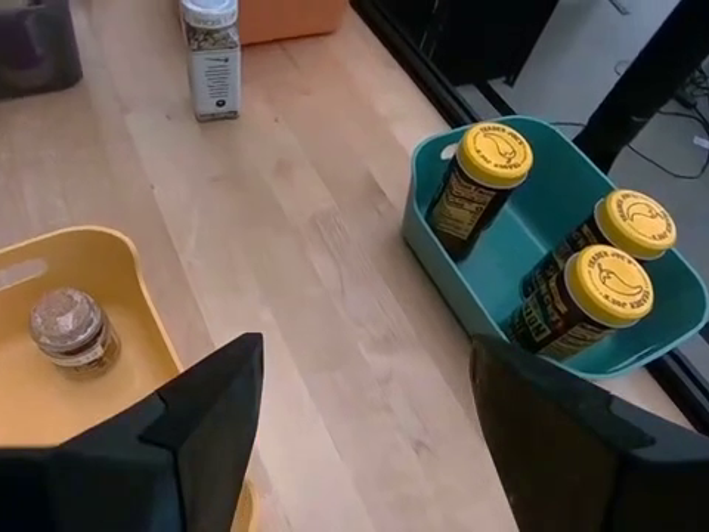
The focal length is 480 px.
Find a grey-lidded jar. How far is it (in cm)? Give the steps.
Position in the image: (74, 337)
Edge pixels: (48, 356), (100, 311)
Apparent size = sqrt((100 - 48)^2 + (356 - 311)^2) = 69 px
Physical size ≈ 3.7 cm
Depth = focal length * physical size / apparent size = 480 * 3.7 / 69 = 25.7 cm
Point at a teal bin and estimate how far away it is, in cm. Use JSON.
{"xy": [550, 204], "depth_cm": 40.9}
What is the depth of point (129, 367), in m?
0.315
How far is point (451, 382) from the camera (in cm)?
34.6
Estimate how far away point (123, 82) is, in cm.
45.8
